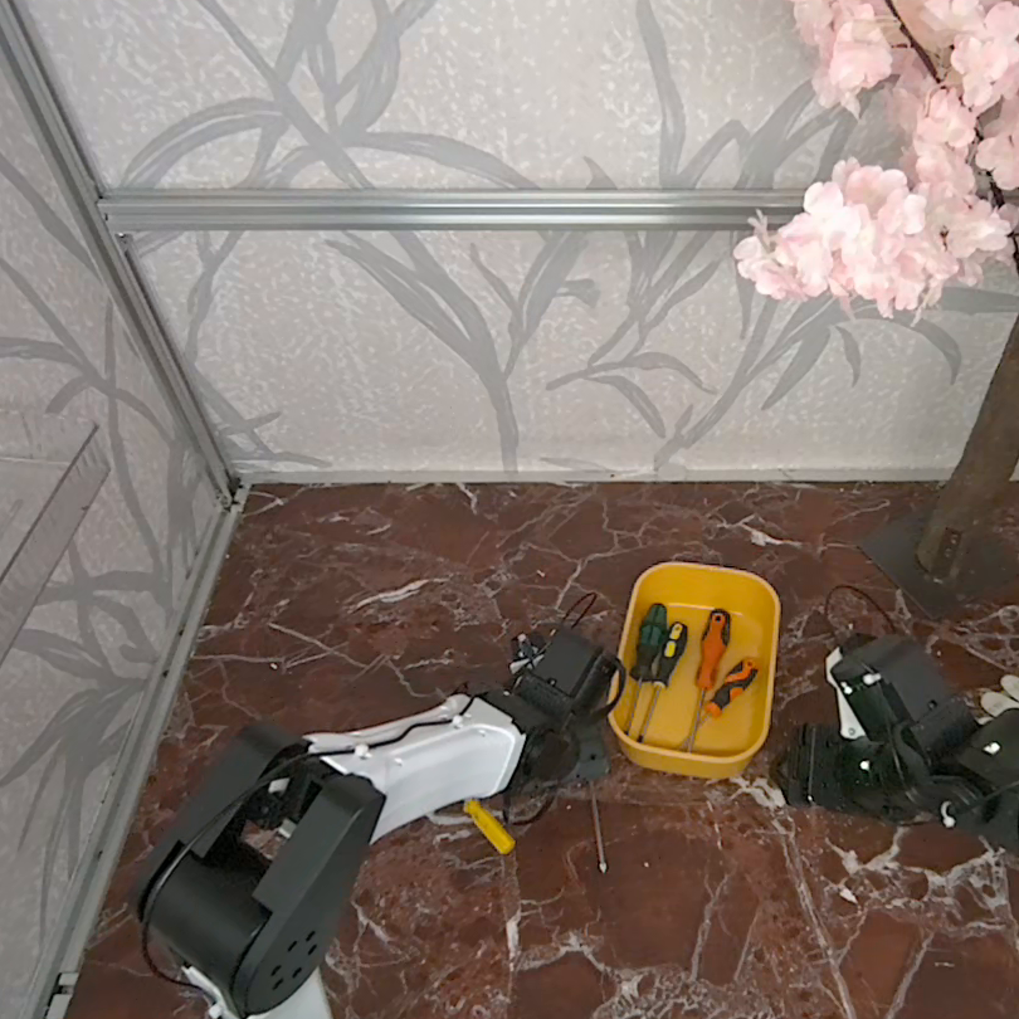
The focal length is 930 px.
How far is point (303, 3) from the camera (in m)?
0.83
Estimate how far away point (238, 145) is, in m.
0.93
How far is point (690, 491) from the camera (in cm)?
122.3
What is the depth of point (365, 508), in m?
1.20
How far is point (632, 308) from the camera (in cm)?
108.1
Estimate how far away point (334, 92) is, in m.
0.89
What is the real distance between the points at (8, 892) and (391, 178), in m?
0.78
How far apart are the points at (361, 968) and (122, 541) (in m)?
0.55
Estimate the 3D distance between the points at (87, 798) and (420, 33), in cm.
83.4
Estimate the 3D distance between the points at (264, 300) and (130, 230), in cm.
14.8
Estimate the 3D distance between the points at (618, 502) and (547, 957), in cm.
57.3
